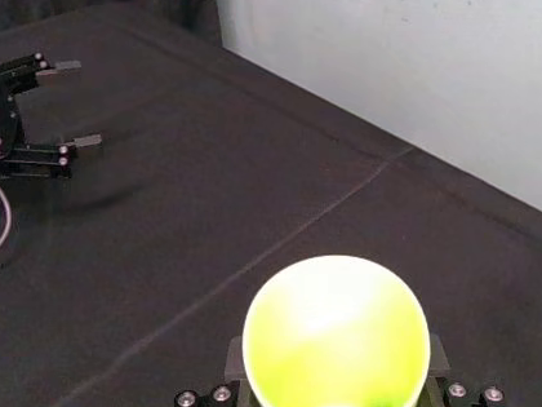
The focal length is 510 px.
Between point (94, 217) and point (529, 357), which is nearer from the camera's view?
point (529, 357)

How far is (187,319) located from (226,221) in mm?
101

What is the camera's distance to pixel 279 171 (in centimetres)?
48.3

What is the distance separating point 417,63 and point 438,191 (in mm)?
399

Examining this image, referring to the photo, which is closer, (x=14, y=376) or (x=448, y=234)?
(x=14, y=376)

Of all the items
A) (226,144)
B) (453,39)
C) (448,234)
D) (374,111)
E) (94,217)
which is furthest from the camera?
(374,111)

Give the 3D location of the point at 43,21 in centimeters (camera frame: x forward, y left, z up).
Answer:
(77.2, 33.8, 27.1)

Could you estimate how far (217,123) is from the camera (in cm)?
54.9

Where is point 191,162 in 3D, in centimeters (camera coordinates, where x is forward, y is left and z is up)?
(49.9, 7.6, 4.0)

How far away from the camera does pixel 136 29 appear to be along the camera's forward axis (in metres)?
0.740

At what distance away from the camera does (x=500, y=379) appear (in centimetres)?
31.3

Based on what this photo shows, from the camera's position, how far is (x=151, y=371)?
13.17 inches

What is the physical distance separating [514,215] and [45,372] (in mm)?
377

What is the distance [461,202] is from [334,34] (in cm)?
55.3

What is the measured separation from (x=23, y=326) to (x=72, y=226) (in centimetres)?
9.9

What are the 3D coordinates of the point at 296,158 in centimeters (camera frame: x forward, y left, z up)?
(49.8, -2.5, 4.4)

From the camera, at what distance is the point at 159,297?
379mm

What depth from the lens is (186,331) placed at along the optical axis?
1.168 feet

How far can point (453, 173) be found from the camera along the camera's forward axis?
18.43 inches

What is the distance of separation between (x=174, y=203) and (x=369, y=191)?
6.86 inches

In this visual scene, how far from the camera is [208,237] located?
0.423 metres

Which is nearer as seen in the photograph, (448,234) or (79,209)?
(448,234)

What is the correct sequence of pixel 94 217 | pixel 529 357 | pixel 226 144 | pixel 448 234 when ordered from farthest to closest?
pixel 226 144 → pixel 94 217 → pixel 448 234 → pixel 529 357
